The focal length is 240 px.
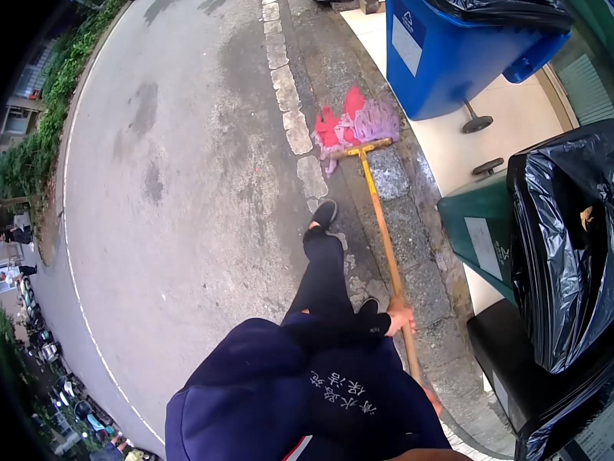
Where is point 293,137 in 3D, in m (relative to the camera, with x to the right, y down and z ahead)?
(-0.095, -0.552, 1.324)

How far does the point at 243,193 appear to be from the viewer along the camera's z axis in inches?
55.25

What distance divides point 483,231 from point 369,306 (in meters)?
0.76

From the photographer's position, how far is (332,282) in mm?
657

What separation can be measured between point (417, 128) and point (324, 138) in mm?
504

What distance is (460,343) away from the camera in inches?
43.20

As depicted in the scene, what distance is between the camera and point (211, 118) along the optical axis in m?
1.51

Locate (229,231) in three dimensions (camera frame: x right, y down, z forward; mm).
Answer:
(-485, 2, 1420)

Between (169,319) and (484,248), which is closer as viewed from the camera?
(484,248)

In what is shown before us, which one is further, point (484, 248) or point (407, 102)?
point (407, 102)

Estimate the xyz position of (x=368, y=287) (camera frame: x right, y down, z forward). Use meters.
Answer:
(0.335, 0.316, 1.239)

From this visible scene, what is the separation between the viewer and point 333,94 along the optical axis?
3.905ft

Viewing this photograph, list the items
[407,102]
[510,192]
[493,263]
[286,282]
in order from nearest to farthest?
1. [510,192]
2. [493,263]
3. [407,102]
4. [286,282]

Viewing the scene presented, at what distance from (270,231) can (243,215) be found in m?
0.20

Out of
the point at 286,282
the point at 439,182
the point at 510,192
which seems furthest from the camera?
the point at 286,282

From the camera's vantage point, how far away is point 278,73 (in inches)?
54.41

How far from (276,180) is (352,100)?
24.68 inches

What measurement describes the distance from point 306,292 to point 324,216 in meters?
0.61

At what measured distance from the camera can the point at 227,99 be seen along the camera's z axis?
1478mm

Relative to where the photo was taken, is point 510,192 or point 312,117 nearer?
point 510,192

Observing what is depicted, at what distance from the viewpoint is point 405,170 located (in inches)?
42.83

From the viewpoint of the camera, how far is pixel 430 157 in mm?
1026

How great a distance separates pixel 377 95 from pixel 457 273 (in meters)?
1.09
